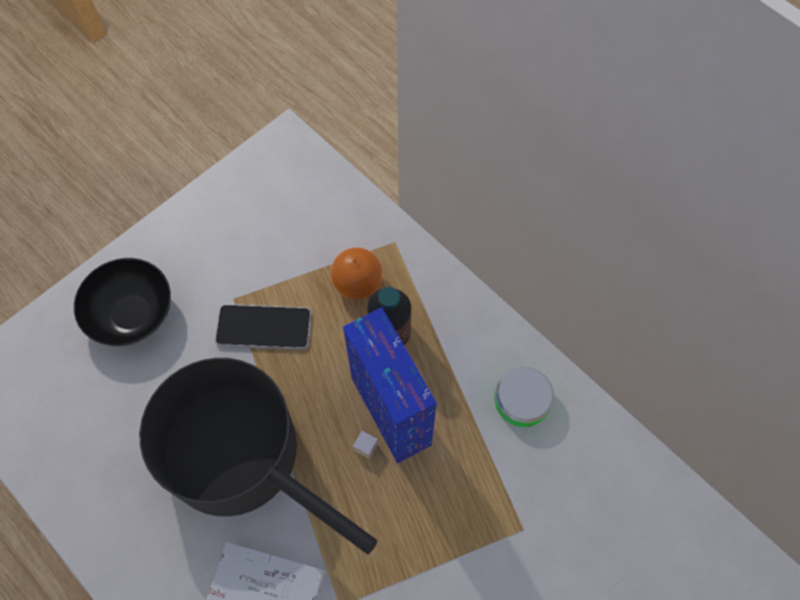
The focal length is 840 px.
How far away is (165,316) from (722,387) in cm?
99.9

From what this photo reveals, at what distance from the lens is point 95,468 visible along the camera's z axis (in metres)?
1.222

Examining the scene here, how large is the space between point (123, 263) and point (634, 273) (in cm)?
87.9

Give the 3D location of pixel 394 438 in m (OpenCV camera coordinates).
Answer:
(-0.007, 0.182, 1.113)

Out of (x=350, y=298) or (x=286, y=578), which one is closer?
(x=286, y=578)

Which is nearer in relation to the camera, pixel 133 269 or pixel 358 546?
pixel 358 546

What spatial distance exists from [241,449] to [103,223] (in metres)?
1.211

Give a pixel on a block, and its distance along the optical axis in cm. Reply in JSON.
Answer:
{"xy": [365, 444], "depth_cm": 120.7}

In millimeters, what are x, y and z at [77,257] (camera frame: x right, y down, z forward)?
(-833, -110, 2181)

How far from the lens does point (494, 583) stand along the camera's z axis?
3.789 ft

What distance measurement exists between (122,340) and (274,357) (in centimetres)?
23.3

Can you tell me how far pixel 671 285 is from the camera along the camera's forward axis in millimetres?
1459

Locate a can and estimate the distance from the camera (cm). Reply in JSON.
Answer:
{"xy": [524, 397], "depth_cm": 122.7}

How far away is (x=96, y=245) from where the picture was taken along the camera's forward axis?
2195mm

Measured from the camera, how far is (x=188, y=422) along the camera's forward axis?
1.244 metres

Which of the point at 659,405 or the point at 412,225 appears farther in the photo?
the point at 659,405

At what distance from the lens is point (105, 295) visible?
1.323 metres

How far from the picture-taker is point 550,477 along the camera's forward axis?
3.984 feet

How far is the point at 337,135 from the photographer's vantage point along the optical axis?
233.4 cm
